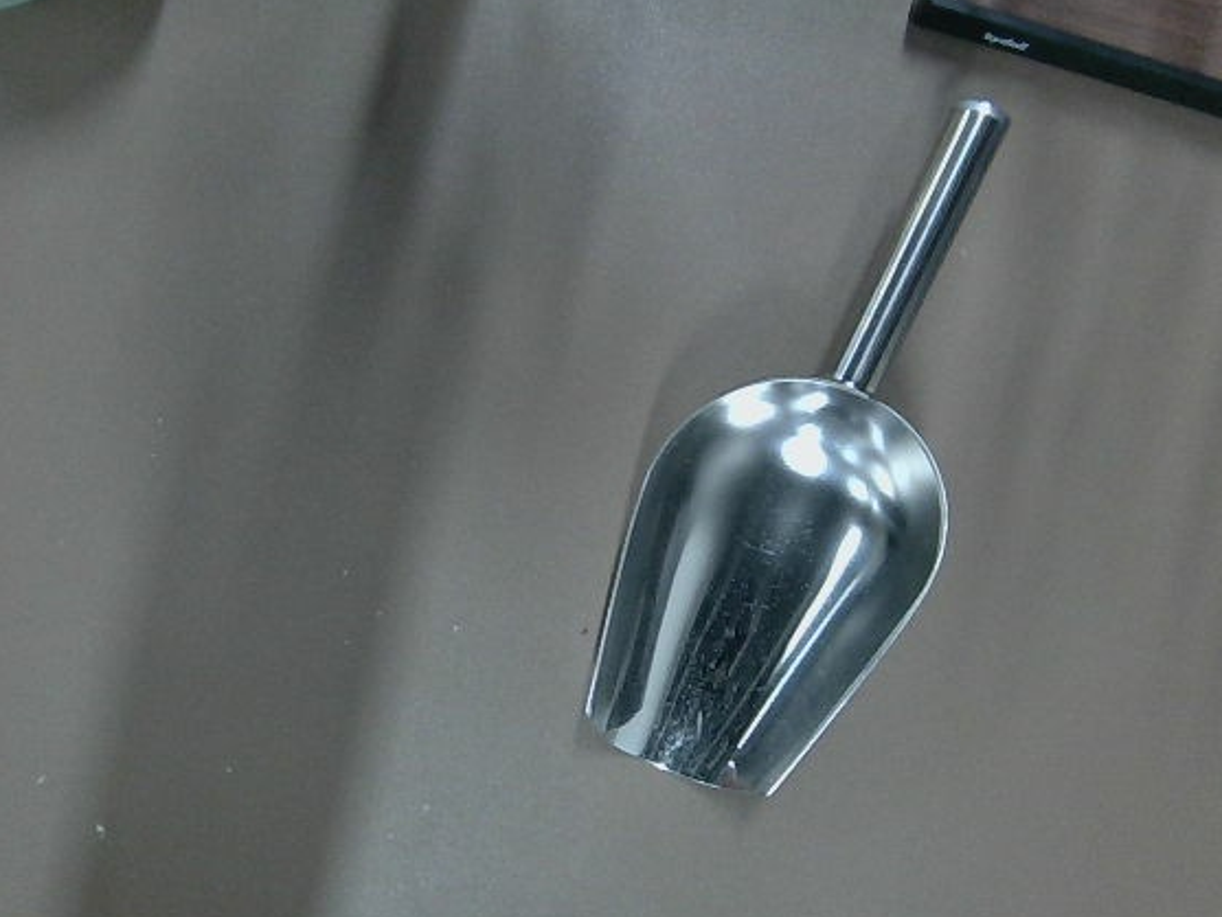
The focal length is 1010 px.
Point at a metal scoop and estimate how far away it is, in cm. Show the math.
Pixel: (788, 523)
Endpoints: (751, 386), (944, 527)
Apparent size = √((944 − 751)² + (527 − 386)²) = 239 px
Real size ≈ 7.6 cm
Distance from the camera = focal length × real size / apparent size = 1010 × 7.6 / 239 = 32.1 cm
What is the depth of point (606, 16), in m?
0.356
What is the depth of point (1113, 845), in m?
0.367
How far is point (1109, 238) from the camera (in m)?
0.364
